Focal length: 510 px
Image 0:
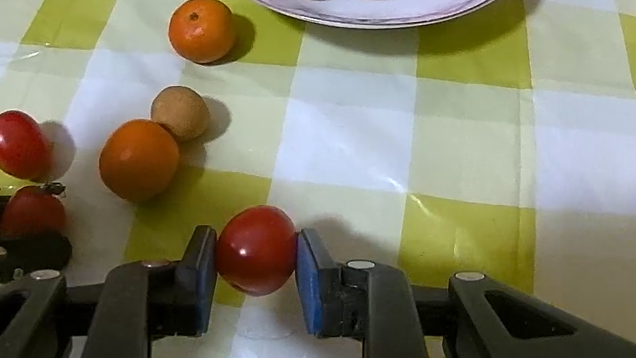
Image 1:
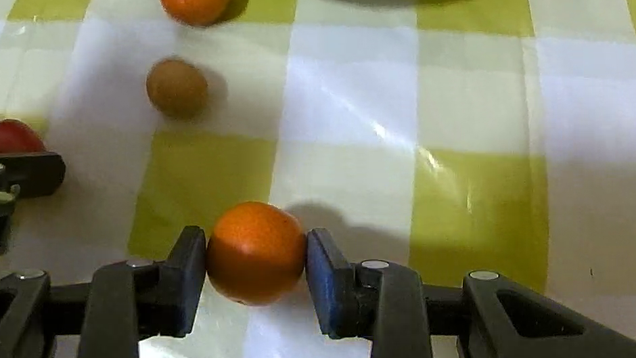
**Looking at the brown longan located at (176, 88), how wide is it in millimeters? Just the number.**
28

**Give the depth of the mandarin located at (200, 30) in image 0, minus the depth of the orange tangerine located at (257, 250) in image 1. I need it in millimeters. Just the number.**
102

